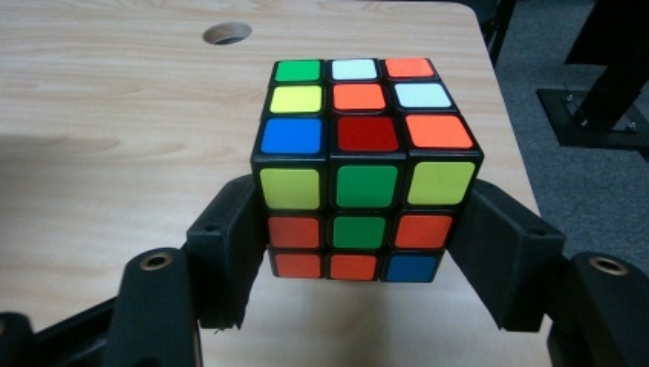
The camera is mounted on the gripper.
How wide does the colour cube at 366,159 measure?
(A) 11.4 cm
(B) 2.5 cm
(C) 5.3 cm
(C)
